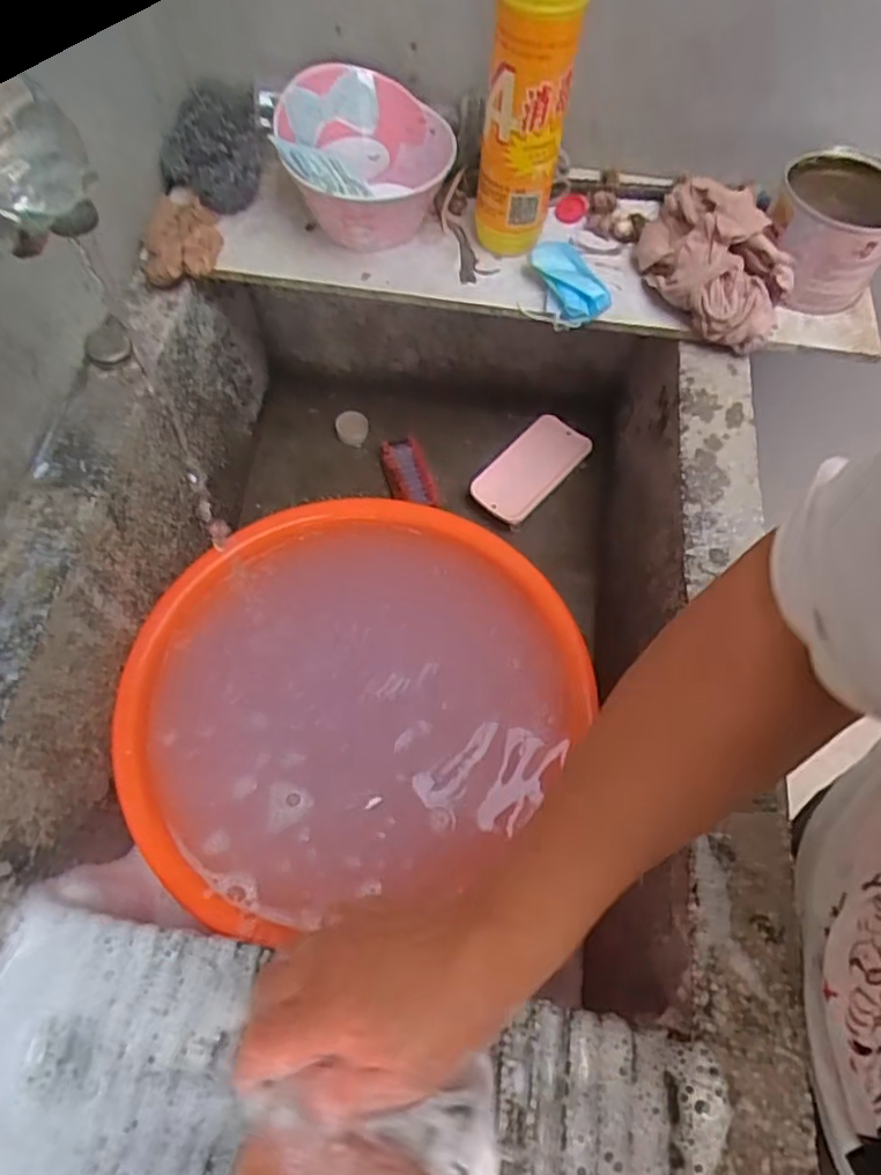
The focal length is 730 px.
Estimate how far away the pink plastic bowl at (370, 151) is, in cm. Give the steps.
Edges: (360, 66), (360, 252)
Physical size ~ 15.1 cm
Size in pixels = 252 - 66 = 186 px
Distance = focal length * physical size / size in pixels = 730 * 15.1 / 186 = 59.3 cm
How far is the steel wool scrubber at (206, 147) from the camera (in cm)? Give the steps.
Edges: (216, 81), (217, 214)
Physical size ~ 11.2 cm
Size in pixels = sqrt((217 - 216)**2 + (214 - 81)**2) = 133 px
Distance = focal length * physical size / size in pixels = 730 * 11.2 / 133 = 61.5 cm
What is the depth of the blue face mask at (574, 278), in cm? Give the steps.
Edges: (536, 245), (592, 321)
Physical size ~ 7.6 cm
Size in pixels = sqrt((592 - 536)**2 + (321 - 245)**2) = 94 px
Distance = focal length * physical size / size in pixels = 730 * 7.6 / 94 = 59.0 cm
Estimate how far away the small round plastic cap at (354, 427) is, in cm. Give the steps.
Edges: (352, 410), (353, 447)
Physical size ~ 4.1 cm
Size in pixels = sqrt((353 - 352)**2 + (447 - 410)**2) = 37 px
Distance = focal length * physical size / size in pixels = 730 * 4.1 / 37 = 80.9 cm
